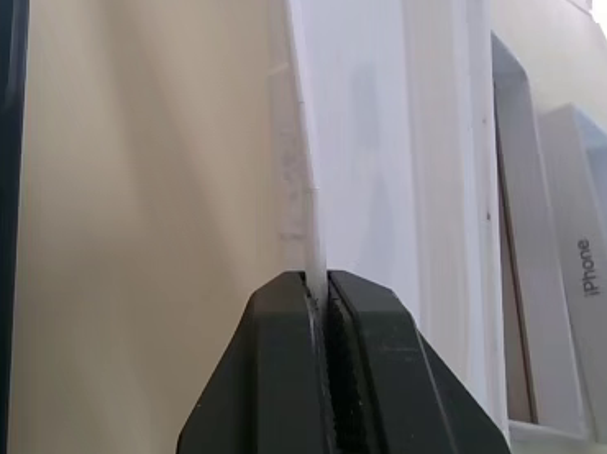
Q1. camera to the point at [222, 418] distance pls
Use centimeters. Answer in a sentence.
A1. In this image, the depth of the point at [222, 418] is roughly 6.6 cm.

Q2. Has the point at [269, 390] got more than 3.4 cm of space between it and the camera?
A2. yes

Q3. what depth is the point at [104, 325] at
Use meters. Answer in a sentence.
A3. The point at [104, 325] lies at roughly 0.135 m from the camera.

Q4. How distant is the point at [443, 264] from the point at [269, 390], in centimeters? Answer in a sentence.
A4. The distance from the point at [269, 390] to the point at [443, 264] is 10.4 cm.

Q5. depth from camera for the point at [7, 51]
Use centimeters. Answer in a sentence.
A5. The distance from the camera to the point at [7, 51] is 12.5 cm.

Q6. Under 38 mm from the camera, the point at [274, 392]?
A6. no

